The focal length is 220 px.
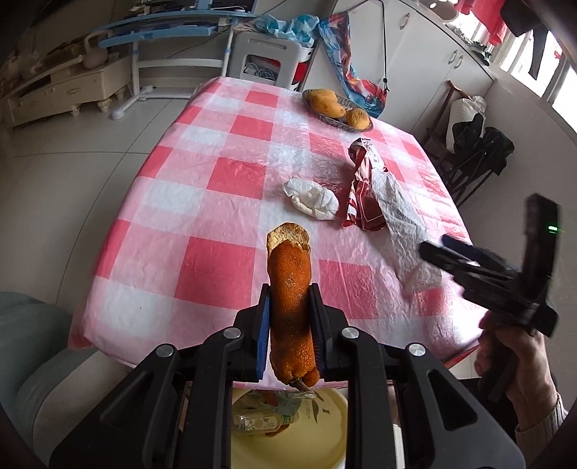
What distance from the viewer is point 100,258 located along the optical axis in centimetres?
13.9

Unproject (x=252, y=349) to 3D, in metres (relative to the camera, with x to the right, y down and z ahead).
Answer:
(-0.012, 0.041, 0.072)

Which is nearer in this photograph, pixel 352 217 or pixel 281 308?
pixel 281 308

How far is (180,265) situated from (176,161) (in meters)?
0.13

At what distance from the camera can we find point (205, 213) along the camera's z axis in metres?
0.20

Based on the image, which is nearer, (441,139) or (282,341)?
(282,341)

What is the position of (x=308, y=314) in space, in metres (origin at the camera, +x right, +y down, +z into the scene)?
(0.011, 0.038, 0.104)

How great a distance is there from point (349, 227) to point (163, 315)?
201mm

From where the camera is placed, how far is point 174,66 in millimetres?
1038

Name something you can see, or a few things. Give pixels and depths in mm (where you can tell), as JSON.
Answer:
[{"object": "cream bin", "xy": [332, 425]}, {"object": "blue-framed desk", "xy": [169, 32]}, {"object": "clear bottle", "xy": [260, 422]}, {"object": "tabletop", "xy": [202, 201], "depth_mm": 201}, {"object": "red-and-white wrapper", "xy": [364, 188], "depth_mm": 258}, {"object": "white plastic bag", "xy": [403, 224]}]

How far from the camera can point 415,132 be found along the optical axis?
130.9cm

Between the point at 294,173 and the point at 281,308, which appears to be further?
the point at 294,173

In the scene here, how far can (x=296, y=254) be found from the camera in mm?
124

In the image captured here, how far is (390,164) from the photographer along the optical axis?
1.162 ft

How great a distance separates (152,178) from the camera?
0.644 ft

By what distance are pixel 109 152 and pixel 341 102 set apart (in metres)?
1.01

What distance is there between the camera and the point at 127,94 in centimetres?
98.4

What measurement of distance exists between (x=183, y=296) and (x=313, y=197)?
0.15m
